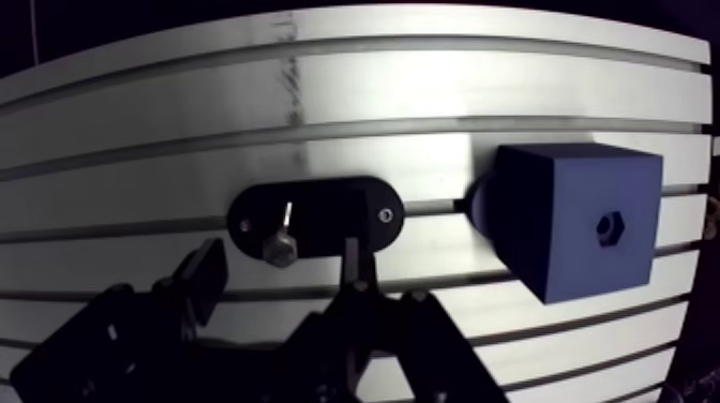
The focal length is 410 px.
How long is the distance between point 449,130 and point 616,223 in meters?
0.114

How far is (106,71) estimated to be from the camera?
8.53 inches

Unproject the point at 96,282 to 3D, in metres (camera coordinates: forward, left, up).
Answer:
(0.251, 0.187, -0.050)

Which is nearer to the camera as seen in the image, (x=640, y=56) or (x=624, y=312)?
(x=640, y=56)

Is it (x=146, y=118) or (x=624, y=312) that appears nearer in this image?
(x=146, y=118)

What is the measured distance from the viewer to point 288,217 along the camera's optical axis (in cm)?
21.7

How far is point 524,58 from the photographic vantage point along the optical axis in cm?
22.5

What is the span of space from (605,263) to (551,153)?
0.213 feet

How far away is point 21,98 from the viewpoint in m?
0.217

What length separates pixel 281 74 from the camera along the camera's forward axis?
224 millimetres

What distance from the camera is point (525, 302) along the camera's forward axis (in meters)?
0.266

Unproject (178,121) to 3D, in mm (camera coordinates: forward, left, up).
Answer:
(228, 107, 55)

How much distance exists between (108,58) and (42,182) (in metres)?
0.104

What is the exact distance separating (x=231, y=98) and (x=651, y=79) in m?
0.289

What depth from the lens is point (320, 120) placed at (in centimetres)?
23.1

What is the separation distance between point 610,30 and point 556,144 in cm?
9.5

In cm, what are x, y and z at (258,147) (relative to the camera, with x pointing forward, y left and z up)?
(23.4, 5.7, 3.8)

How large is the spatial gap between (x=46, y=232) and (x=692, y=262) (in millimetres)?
532

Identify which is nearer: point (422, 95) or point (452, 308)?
point (422, 95)

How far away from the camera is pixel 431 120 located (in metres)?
0.241

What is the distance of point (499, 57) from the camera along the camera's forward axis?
0.225 m
